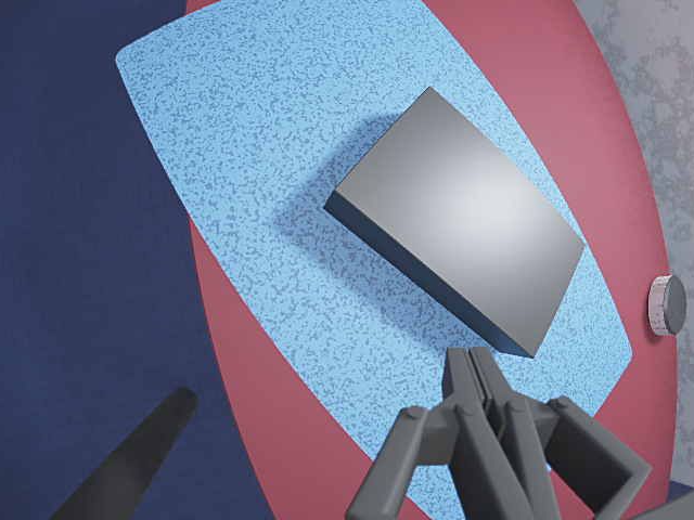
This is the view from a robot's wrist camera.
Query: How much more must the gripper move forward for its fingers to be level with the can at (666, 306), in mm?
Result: 203 mm more.
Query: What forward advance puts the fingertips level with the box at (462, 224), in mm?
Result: Close to 131 mm.
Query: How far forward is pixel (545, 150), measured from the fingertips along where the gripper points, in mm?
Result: About 260 mm.
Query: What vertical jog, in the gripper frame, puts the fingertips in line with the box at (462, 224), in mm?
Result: Nudge it 20 mm up.
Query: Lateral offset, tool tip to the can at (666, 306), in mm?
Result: 345 mm right or so.
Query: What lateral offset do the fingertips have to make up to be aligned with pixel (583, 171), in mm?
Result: 213 mm right, more or less.
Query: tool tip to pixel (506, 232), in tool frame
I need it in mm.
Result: I'd say 65 mm right, 12 mm up and 141 mm forward.
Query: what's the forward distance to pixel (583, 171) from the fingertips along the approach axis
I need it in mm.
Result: Approximately 272 mm.
